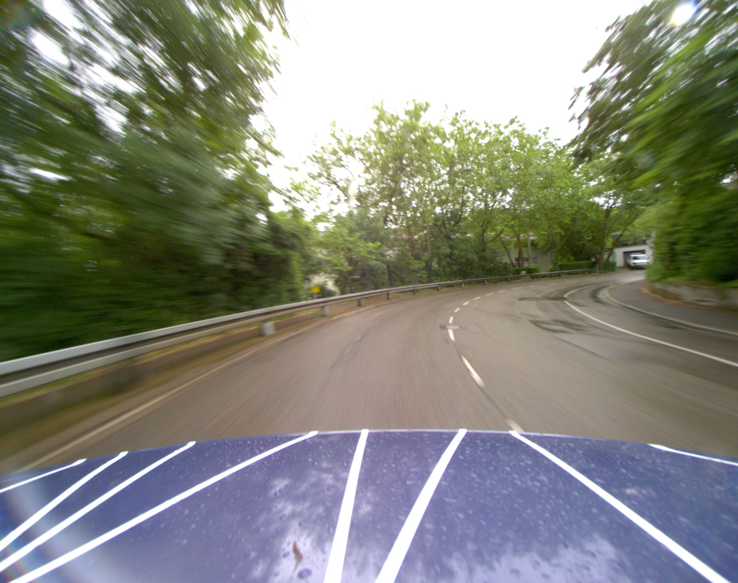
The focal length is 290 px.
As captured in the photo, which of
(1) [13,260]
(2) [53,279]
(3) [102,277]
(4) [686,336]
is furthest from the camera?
(4) [686,336]

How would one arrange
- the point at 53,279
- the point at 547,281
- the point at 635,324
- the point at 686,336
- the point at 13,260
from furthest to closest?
the point at 547,281, the point at 635,324, the point at 686,336, the point at 53,279, the point at 13,260

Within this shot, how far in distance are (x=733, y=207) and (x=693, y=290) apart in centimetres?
294

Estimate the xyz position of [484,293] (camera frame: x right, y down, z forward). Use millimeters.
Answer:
(8526, 134, 21508)

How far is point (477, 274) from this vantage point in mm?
33779

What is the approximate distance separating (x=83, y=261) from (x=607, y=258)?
194 ft

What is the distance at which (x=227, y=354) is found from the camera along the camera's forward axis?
254 inches

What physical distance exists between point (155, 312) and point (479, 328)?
950 cm

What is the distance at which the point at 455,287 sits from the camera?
29731 mm

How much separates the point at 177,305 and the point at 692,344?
43.1 feet

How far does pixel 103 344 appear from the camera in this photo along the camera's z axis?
7034mm

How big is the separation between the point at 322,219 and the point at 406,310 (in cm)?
1356

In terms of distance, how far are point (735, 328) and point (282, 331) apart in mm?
12200

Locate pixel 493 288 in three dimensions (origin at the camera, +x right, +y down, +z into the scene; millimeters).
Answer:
(10853, -255, 25312)

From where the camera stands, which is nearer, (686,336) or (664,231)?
(686,336)

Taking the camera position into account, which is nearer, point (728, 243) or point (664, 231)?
point (728, 243)

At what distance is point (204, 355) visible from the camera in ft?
21.3

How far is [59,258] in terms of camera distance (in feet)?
19.1

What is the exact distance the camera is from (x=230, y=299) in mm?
11244

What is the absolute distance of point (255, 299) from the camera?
1170cm

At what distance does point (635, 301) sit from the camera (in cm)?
1263

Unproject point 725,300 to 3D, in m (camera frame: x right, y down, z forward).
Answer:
(10.96, 0.25, 9.05)

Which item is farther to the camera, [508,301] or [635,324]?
[508,301]
